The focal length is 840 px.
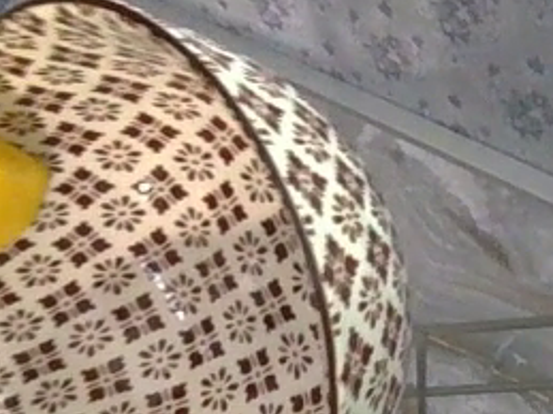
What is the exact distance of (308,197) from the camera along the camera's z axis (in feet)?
0.36

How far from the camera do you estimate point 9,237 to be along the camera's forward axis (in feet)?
0.60

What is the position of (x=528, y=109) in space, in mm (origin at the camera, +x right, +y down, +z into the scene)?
(172, -67, 584)

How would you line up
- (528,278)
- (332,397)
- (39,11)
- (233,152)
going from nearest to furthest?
(332,397), (39,11), (233,152), (528,278)

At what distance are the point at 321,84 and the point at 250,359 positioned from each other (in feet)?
1.71

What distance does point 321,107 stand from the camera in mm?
666

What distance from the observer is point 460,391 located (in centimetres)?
50.8

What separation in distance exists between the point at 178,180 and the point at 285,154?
8.2 centimetres

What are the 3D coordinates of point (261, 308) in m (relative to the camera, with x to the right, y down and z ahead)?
(-0.004, 0.023, 0.188)

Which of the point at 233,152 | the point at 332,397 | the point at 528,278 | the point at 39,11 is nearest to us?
the point at 332,397

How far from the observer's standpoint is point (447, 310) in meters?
0.55

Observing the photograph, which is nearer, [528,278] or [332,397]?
[332,397]

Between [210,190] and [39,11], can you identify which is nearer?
[39,11]

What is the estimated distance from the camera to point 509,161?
0.62m

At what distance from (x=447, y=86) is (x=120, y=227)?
1.516ft

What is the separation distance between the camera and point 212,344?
0.20m

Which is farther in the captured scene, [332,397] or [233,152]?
[233,152]

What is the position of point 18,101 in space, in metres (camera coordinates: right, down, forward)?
(-0.054, -0.022, 0.169)

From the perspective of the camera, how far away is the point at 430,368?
0.52 m

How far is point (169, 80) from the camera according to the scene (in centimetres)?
16.4

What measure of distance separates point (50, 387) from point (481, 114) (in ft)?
1.58

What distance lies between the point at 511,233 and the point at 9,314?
0.44 meters

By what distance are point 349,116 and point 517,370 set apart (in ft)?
0.79
